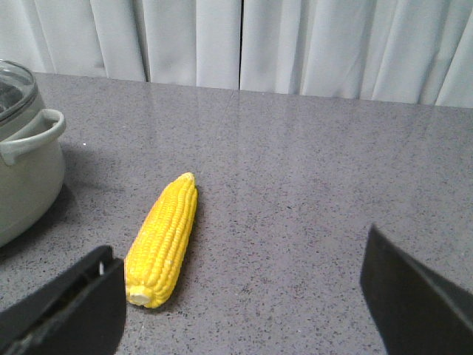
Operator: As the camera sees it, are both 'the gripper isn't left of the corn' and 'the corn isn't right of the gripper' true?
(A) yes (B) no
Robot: A
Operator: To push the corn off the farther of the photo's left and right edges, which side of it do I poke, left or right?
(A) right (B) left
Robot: B
